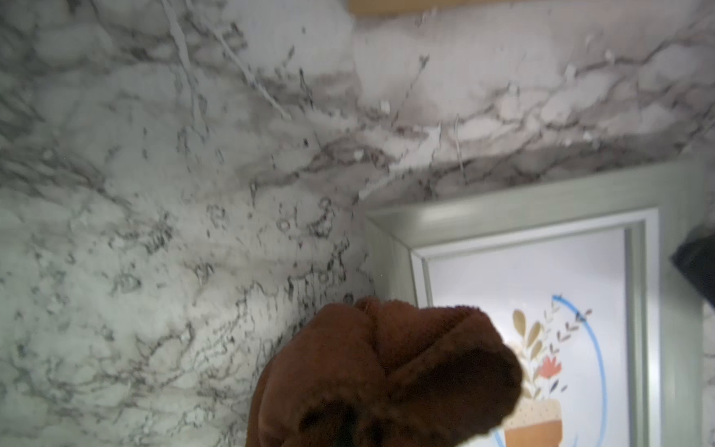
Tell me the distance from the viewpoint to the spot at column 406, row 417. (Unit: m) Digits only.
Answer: 0.061
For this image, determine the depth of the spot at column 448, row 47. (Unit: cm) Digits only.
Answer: 11.8
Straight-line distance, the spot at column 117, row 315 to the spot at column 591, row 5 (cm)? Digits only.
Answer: 25.5
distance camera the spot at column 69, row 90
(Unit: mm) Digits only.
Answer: 126
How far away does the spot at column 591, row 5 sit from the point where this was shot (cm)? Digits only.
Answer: 11.2
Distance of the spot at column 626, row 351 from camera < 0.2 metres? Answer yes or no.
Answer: yes
